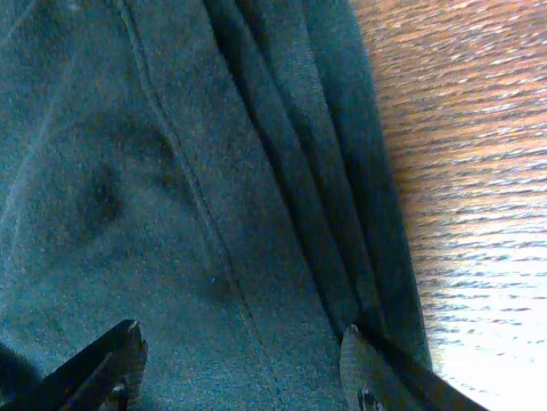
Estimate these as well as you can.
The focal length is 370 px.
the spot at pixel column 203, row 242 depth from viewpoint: 0.106 metres.
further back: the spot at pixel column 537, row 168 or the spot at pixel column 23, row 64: The spot at pixel column 23, row 64.
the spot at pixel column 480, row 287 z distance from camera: 0.090 metres.
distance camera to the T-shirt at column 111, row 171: 0.111 metres.
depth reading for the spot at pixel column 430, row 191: 0.091 metres.
